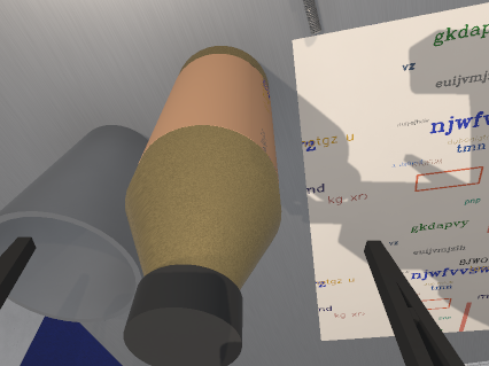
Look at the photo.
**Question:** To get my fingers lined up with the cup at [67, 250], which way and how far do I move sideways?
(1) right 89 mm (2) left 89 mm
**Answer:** (2) left 89 mm

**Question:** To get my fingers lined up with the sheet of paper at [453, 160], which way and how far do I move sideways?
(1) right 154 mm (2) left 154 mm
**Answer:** (1) right 154 mm

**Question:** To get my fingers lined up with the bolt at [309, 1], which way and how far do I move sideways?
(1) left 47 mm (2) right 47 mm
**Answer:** (2) right 47 mm

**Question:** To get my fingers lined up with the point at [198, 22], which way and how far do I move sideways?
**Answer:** left 10 mm

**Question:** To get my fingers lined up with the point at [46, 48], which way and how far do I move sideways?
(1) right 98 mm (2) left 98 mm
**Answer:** (2) left 98 mm

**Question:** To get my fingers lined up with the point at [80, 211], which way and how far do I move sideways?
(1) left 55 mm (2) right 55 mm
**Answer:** (1) left 55 mm

